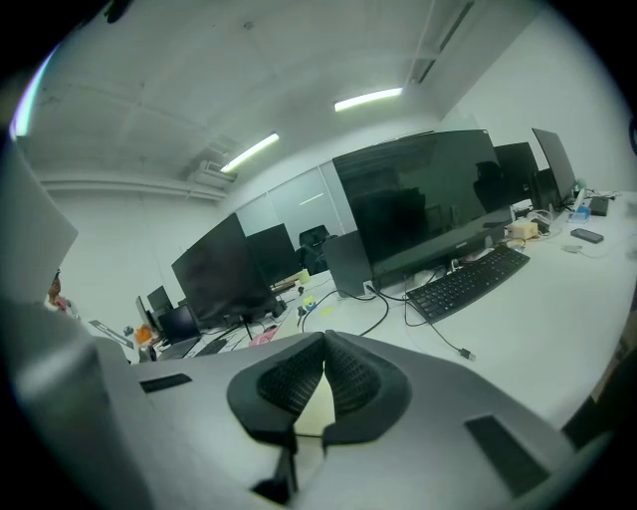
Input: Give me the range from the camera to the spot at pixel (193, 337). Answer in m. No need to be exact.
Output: approximately 0.76 m
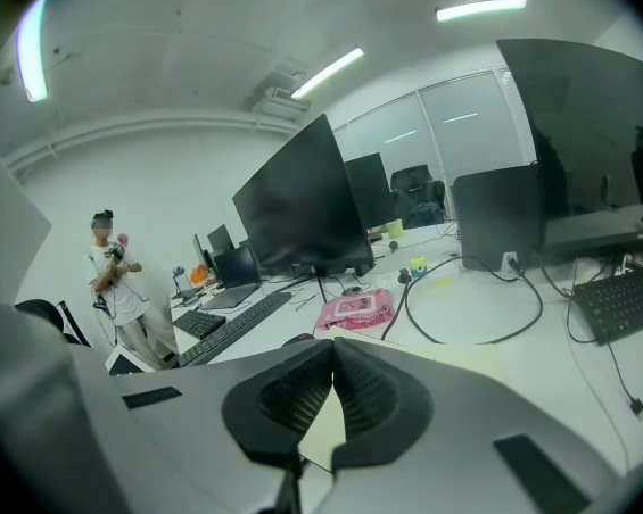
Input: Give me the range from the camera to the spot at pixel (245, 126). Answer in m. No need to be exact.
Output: approximately 2.49 m
